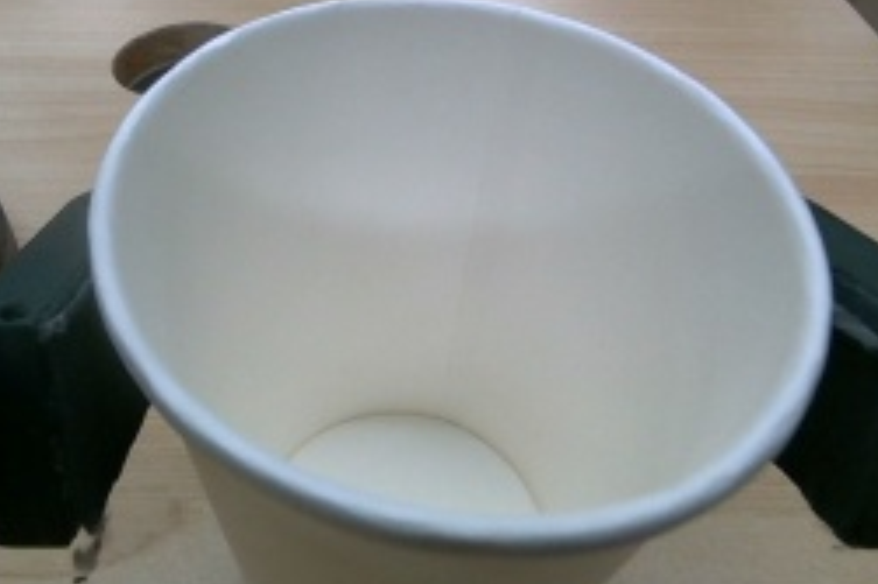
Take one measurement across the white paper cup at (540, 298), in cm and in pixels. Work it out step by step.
True span ≈ 5.8 cm
Opposite edges: (99, 298), (827, 298)
Span in the image = 827 − 99 = 728 px
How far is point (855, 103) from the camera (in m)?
0.243
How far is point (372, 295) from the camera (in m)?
0.112
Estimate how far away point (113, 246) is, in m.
0.063
